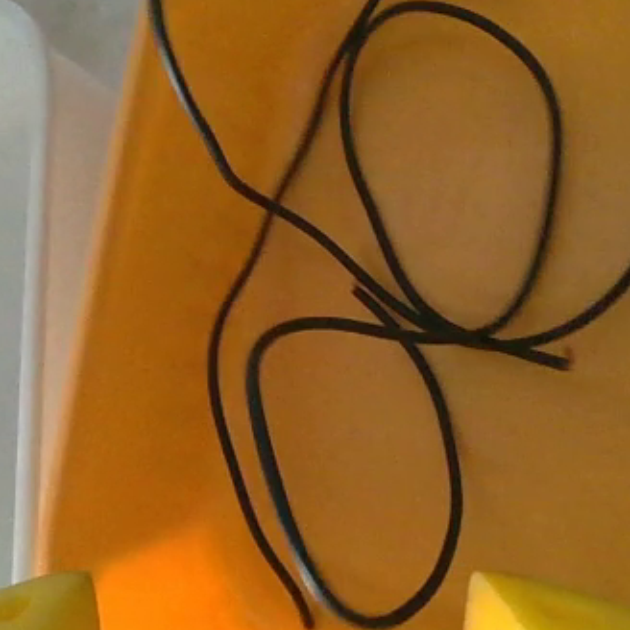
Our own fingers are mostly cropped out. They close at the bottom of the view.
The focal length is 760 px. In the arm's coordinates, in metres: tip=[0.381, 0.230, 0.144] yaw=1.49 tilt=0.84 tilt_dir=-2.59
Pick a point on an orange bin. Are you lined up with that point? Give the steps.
Orange bin: pixel (615, 471)
Spot straight below the gripper: (544, 537)
Gap right in the image ≈ 0.019 m
Gap up in the image ≈ 0.018 m
Image right, in the arm's axes = (cos(yaw), sin(yaw)) = (cos(1.49), sin(1.49)) = (0.081, 0.997)
Image up, in the arm's axes = (-sin(yaw), cos(yaw)) = (-0.997, 0.081)
Move = gap right · image right + gap up · image up = 0.019 · (0.081, 0.997) + 0.018 · (-0.997, 0.081) = (-0.016, 0.020) m
Target = tip + move = (0.381, 0.230) + (-0.016, 0.020) = (0.365, 0.250) m
Distance to move = √((-0.016)² + 0.020²) = 0.026 m
Lined up (within 0.02 m)? 0.026 ≥ 0.02, so no
